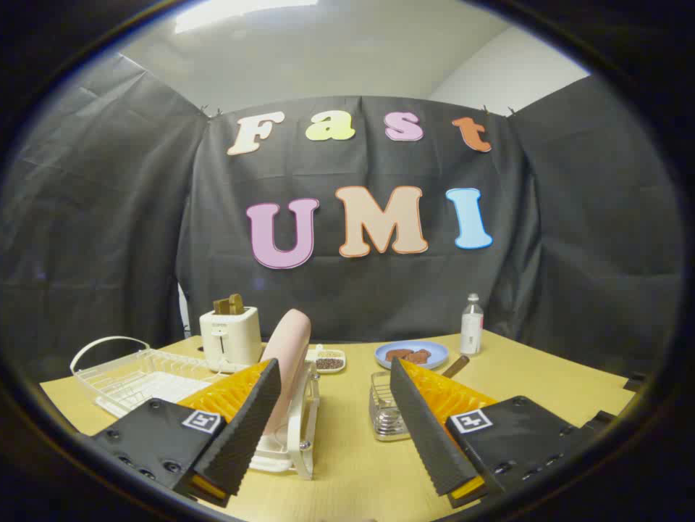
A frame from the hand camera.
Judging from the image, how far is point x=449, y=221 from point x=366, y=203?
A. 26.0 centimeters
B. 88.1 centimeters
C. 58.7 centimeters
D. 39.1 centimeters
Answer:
D. 39.1 centimeters
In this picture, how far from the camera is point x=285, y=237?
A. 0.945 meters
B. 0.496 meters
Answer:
A. 0.945 meters
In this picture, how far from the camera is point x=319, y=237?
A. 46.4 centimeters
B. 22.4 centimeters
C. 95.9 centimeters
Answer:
C. 95.9 centimeters
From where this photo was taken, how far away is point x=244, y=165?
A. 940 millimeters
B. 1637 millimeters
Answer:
A. 940 millimeters
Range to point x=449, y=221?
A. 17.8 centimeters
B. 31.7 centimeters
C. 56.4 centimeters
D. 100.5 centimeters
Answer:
D. 100.5 centimeters
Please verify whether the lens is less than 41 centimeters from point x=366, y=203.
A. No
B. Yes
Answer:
A. No
